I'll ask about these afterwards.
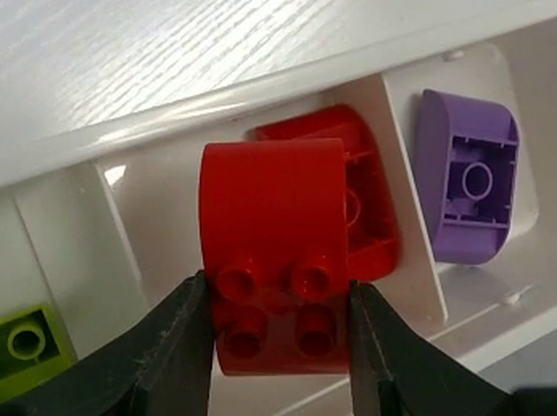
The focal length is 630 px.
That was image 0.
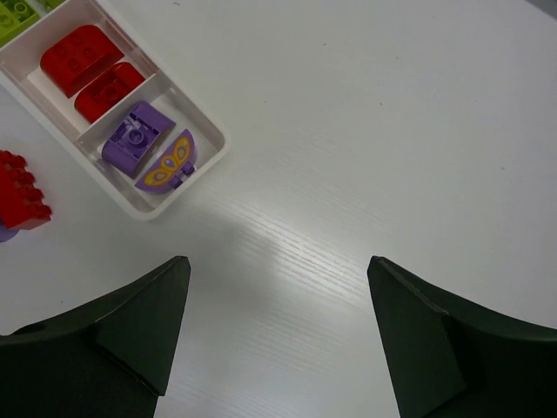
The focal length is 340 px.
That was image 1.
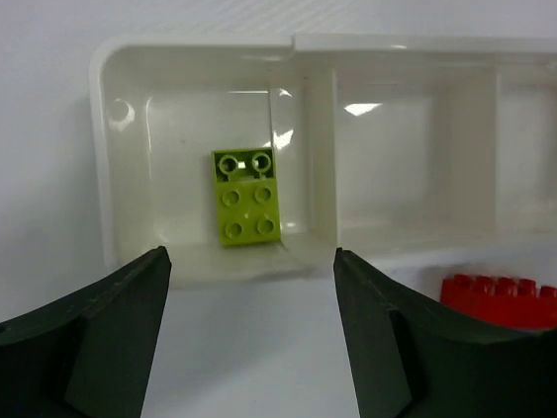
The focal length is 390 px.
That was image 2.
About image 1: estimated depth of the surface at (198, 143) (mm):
314
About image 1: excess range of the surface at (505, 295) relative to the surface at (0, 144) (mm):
62
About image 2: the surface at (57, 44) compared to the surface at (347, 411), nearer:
surface at (57, 44)
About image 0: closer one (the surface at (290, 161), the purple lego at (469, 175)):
surface at (290, 161)
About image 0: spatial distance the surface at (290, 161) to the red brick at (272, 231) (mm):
16
